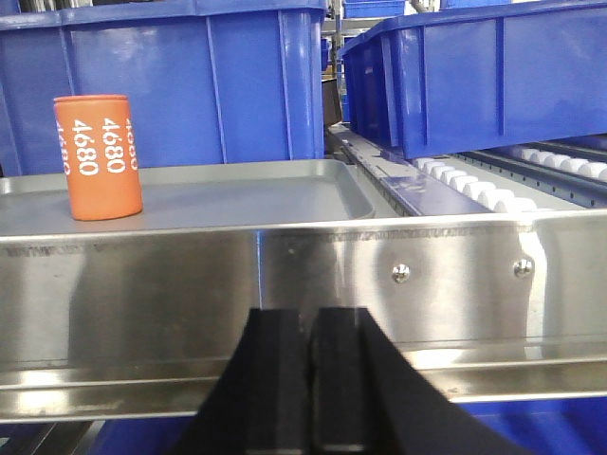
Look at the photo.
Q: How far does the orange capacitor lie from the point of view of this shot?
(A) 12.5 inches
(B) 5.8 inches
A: (A)
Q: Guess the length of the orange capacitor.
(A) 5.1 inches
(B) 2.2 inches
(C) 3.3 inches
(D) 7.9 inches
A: (C)
